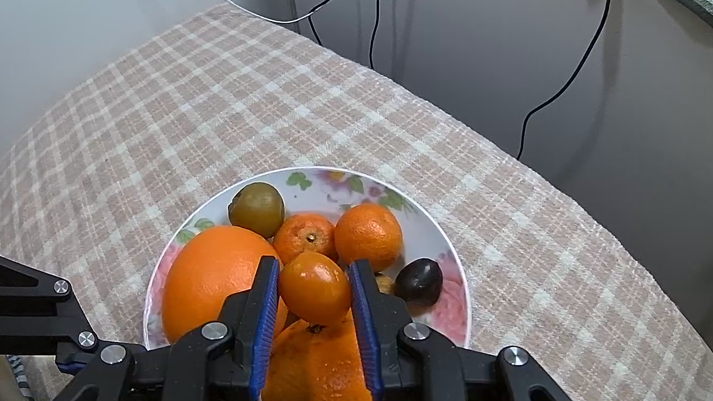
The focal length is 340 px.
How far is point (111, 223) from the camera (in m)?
0.244
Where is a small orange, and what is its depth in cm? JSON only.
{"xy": [313, 285], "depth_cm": 10.9}
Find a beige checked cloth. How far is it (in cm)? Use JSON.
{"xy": [228, 96], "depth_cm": 31.7}
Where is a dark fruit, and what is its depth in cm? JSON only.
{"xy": [418, 282], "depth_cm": 15.4}
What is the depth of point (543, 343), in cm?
15.4
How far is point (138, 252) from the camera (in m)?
0.226
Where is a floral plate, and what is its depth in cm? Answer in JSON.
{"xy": [319, 189], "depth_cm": 21.0}
